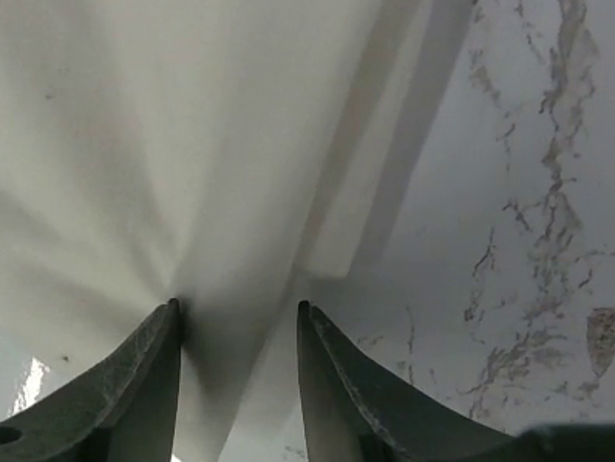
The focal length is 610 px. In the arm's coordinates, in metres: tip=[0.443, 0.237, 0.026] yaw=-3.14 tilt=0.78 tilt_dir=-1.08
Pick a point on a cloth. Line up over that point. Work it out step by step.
Cloth: pixel (105, 90)
Where the gripper would land: (252, 311)
Error right in the image ≈ -0.044 m
Error up in the image ≈ 0.057 m
Image right, in the arm's axes = (cos(yaw), sin(yaw)) = (cos(-3.14), sin(-3.14)) = (-1.000, -0.002)
Image up, in the arm's axes = (-sin(yaw), cos(yaw)) = (0.002, -1.000)
Move = error right * image right + error up * image up = -0.044 * (-1.000, -0.002) + 0.057 * (0.002, -1.000) = (0.044, -0.057) m
Goal = tip + move = (0.443, 0.237) + (0.044, -0.057) = (0.487, 0.180) m
Length of the move = sqrt(0.044^2 + (-0.057)^2) = 0.072 m
Already lined up (within 0.02 m)? 0.072 >= 0.02, so no
